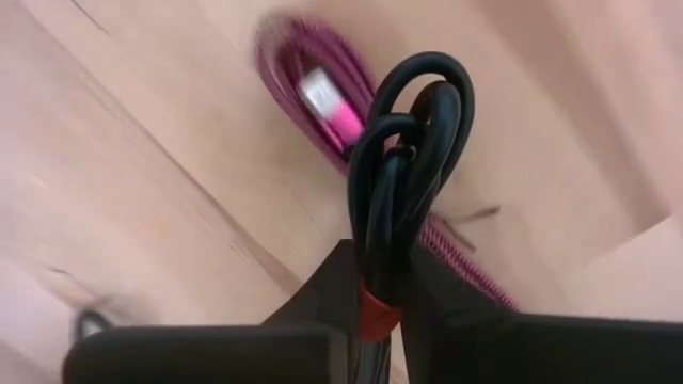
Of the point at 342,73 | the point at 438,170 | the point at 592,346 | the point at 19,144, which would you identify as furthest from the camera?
the point at 19,144

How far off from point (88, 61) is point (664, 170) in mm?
223

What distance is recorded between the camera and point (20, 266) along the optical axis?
155 millimetres

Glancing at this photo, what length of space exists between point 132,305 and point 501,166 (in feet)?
0.569

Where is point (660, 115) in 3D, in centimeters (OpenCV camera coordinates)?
(11.9, -2.9, 12.7)

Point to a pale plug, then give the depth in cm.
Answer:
(324,101), 11.2 cm

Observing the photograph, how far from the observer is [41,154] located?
0.450 ft

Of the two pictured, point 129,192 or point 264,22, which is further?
point 129,192

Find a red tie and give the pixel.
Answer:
(378, 316)

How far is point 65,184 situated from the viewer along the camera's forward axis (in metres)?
0.141

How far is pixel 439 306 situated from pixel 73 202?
15.3cm

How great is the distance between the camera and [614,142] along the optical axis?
13.1cm

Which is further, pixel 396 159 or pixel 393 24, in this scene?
pixel 393 24

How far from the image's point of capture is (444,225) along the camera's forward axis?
0.144 metres

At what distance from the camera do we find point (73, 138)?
135mm

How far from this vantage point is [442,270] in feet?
0.268

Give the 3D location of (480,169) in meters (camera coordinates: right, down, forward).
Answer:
(0.056, -0.010, 0.136)

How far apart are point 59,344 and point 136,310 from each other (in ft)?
0.154

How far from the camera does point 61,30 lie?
12.2 cm
